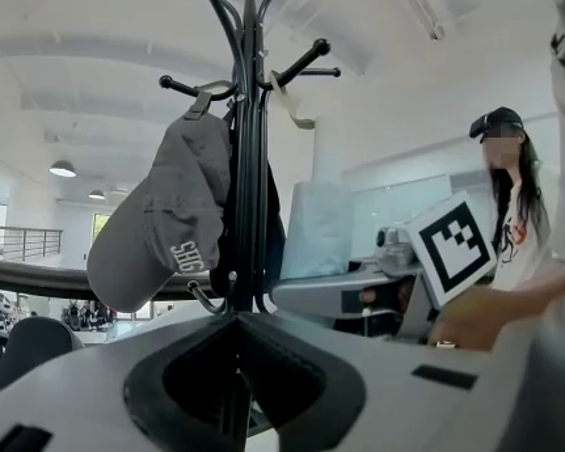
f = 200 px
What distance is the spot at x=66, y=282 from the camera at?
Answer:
Approximately 0.310 m.
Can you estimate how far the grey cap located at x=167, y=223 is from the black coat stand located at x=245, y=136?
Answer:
About 0.159 m.
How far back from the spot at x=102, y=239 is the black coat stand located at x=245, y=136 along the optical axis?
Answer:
It's 0.107 m deeper.
